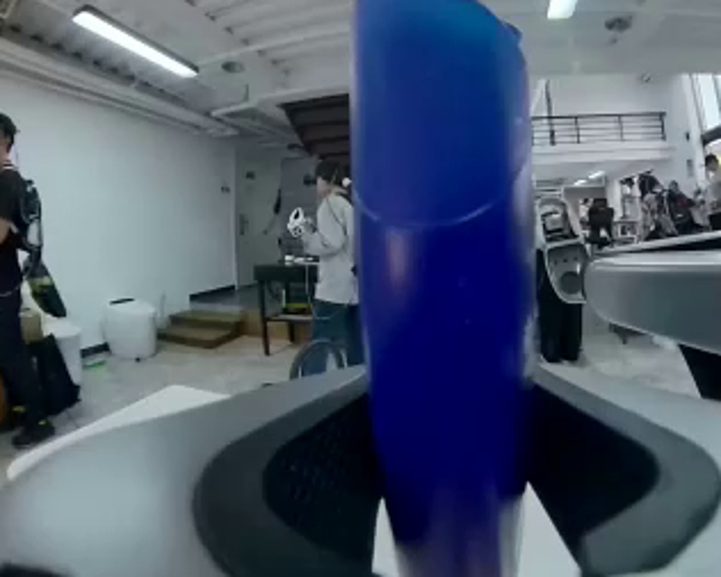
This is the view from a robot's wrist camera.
Looking through the camera, point (560, 350) is about 8.4 feet away.
In this image, the depth of point (215, 306) is roughly 14.9 feet.
Point (176, 288) has a depth from the camera of 14.5 feet.
Out of point (697, 295) and point (302, 80), closest to the camera is point (697, 295).
Seen from the camera, point (215, 147) lies at a depth of 15.6 feet.
The camera sees point (256, 1) at a depth of 7.0 feet.
The 3D distance between point (176, 288) and point (560, 350) comes to 14.3 feet.
